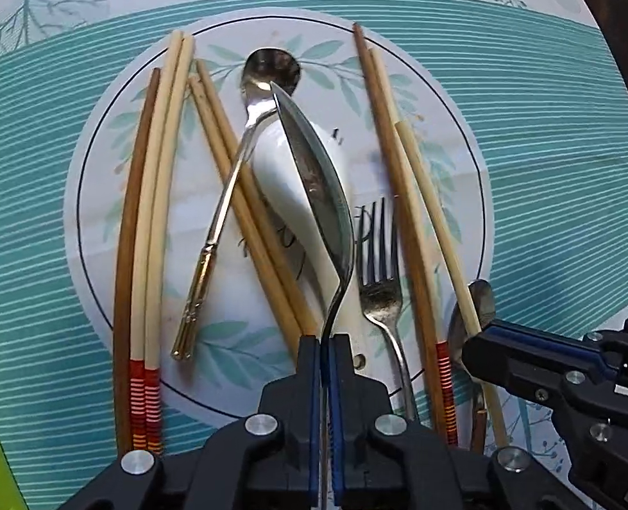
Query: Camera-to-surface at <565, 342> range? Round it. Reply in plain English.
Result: From the viewpoint of this photo, the surface at <565, 342> is 5 in away.
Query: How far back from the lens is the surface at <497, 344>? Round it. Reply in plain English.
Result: The surface at <497, 344> has a depth from the camera of 5 in.
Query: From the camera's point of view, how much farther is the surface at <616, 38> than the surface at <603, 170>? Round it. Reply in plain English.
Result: The offset in depth of the surface at <616, 38> relative to the surface at <603, 170> is 9 in.
